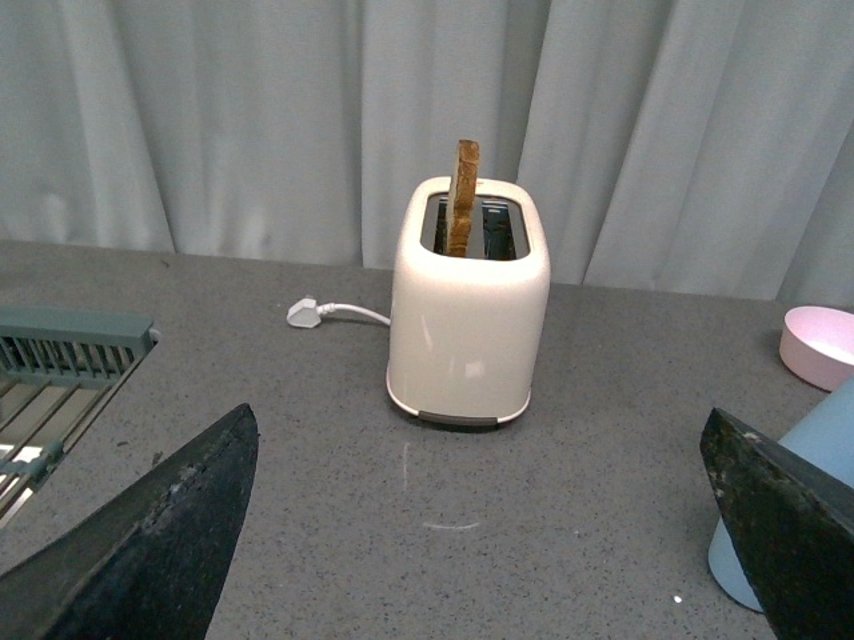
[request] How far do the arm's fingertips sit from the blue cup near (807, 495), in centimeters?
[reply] 5.2
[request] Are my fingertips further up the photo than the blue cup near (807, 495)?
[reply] yes
